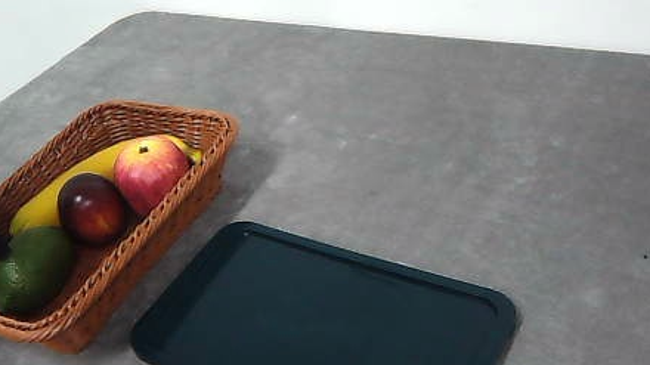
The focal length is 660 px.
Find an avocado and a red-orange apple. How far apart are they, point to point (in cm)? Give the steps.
Avocado: pixel (31, 266), depth: about 55.8 cm
Red-orange apple: pixel (151, 172), depth: about 59.0 cm
Offset in the image plane: about 12.5 cm
Depth offset = 59.0 - 55.8 = 3.2 cm
Total distance = sqrt(offset in the image plane^2 + depth offset^2) = sqrt(12.5^2 + 3.2^2) = 12.9 cm
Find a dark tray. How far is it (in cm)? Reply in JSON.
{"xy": [328, 348], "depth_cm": 48.9}
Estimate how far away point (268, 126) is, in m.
0.728
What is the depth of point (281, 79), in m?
0.800
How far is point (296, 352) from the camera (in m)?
0.493
